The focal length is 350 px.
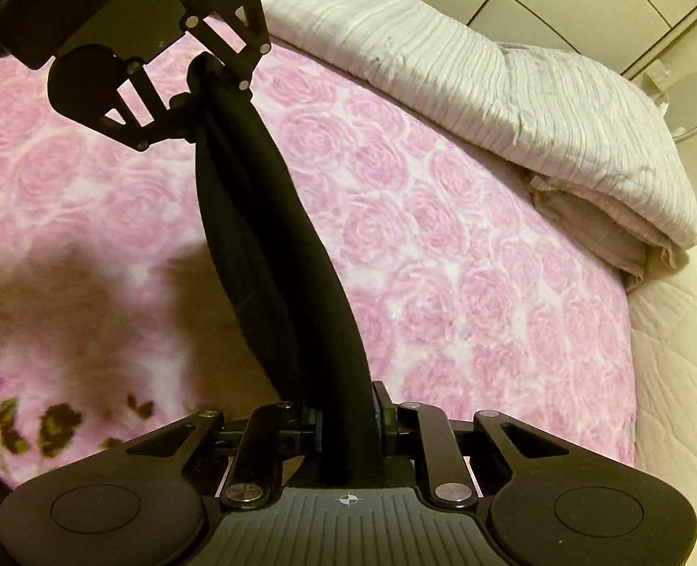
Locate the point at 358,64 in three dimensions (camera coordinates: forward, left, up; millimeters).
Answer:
(622, -25, 449)

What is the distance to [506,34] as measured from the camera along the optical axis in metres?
1.30

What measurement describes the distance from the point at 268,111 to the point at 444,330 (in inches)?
16.54

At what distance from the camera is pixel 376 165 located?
54.1cm

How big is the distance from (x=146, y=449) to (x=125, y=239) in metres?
0.32

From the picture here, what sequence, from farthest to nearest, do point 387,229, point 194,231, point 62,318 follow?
point 387,229 → point 194,231 → point 62,318

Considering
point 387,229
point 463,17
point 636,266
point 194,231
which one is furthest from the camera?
point 463,17

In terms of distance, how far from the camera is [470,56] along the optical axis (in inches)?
27.07

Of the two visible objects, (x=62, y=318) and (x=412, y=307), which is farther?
(x=412, y=307)

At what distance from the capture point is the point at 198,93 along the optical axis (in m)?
0.16

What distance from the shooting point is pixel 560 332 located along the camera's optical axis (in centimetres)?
57.4

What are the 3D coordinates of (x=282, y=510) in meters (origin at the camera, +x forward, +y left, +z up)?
(0.050, 0.011, -0.038)

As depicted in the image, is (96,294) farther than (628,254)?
No

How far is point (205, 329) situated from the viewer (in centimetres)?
31.3

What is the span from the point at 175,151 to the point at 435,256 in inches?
15.19

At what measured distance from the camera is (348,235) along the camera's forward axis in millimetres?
447

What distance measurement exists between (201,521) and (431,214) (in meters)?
0.54

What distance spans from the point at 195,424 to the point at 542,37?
1.96 m

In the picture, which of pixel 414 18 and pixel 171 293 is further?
pixel 414 18

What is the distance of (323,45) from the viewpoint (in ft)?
1.99

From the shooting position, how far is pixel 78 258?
28.1cm

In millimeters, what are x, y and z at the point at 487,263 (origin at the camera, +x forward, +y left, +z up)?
(556, -233, 35)

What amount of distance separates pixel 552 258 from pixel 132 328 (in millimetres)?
751
